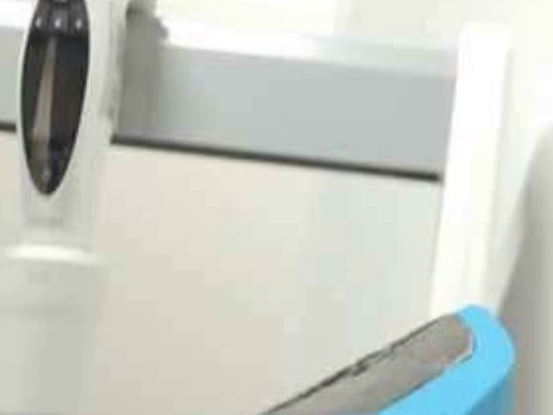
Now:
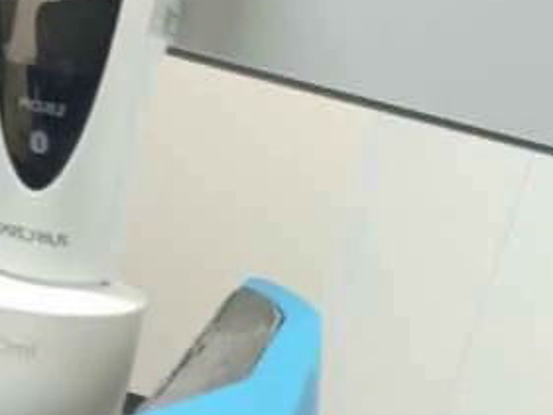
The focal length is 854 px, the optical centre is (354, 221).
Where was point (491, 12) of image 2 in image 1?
[287, 95]
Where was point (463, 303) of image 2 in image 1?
[368, 330]
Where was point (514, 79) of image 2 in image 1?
[305, 127]
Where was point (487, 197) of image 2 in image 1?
[374, 251]
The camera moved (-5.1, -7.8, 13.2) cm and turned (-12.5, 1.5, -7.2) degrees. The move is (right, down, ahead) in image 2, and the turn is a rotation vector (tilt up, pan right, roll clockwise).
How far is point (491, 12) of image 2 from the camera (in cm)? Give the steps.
Match in image 1: (287, 95)
Lens distortion: small
Without the rotation = (287, 95) rotated by (12.5, -1.5, 7.2) degrees = (289, -115)
Shift in x = 289 − 491 = -202 px
Pixels from centre = 289 − 354 = -65 px
Depth = (focal length × move right − pixels from centre × move ahead) ÷ shift = (854 × (-5.1) − (-65) × 13.2) ÷ (-202) = (-4355.4 − (-858)) ÷ (-202) = -3497.4 ÷ (-202) = 17.3 cm
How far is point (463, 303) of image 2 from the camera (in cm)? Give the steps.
Match in image 1: (368, 330)
Lens distortion: small
Without the rotation = (368, 330) rotated by (12.5, -1.5, 7.2) degrees = (344, 143)
Shift in y = 143 − 303 = -160 px
Pixels from centre = 143 − 221 = -78 px
Depth = (focal length × move down − pixels from centre × move ahead) ÷ shift = (854 × (-7.8) − (-78) × 13.2) ÷ (-160) = (-6661.2 − (-1029.6)) ÷ (-160) = -5631.6 ÷ (-160) = 35.2 cm
